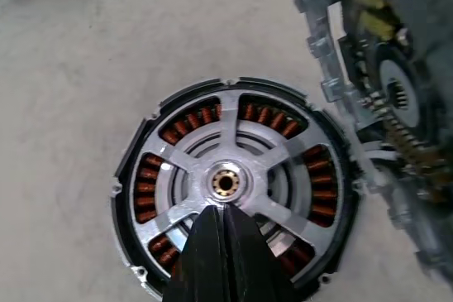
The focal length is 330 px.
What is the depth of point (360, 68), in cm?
8.5
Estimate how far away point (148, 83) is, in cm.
17.8
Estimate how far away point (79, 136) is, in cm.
17.6
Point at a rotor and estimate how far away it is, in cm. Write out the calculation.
Location: (232, 180)
Endpoints: (118, 189), (351, 181)
Apparent span = sqrt((351 - 118)^2 + (189 - 181)^2) = 233 px
Real span ≈ 8.4 cm
Depth = focal length * real span / apparent span = 330 * 8.4 / 233 = 11.9 cm
